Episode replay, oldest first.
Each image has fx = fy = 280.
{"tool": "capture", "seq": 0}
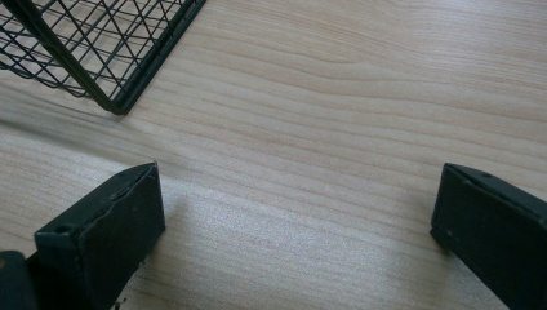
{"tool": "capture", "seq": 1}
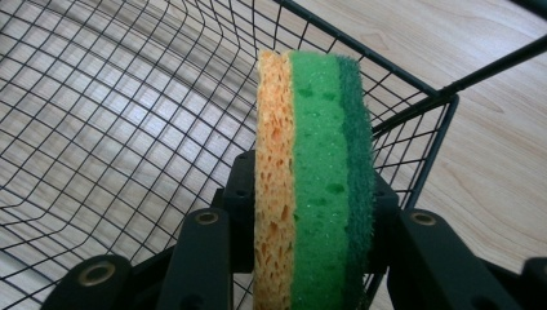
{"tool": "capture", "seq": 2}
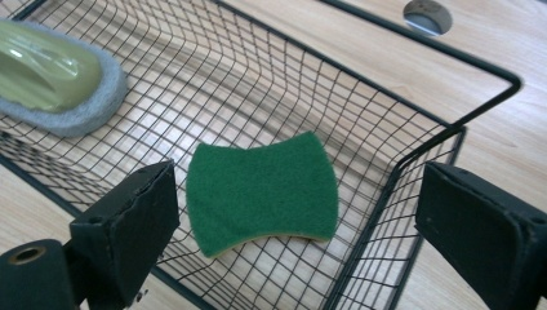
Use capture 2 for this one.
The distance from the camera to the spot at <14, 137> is 224 mm.
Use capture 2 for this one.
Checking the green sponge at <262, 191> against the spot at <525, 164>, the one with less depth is the green sponge at <262, 191>.
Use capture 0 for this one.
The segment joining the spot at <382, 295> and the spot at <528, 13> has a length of 163 mm.
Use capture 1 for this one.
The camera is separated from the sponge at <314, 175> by 60 mm.
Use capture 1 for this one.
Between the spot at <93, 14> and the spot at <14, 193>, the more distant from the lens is the spot at <93, 14>.
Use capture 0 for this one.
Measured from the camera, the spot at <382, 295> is 86 mm away.
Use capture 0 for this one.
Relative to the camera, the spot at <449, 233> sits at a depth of 77 mm.
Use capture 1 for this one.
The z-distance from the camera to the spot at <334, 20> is 195 mm.
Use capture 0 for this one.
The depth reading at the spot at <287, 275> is 89 mm.
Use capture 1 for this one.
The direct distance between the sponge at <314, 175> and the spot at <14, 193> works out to 174 mm.
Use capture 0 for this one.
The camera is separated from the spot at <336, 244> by 93 mm.
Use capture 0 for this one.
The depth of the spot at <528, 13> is 144 mm.
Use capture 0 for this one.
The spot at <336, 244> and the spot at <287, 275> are 19 mm apart.
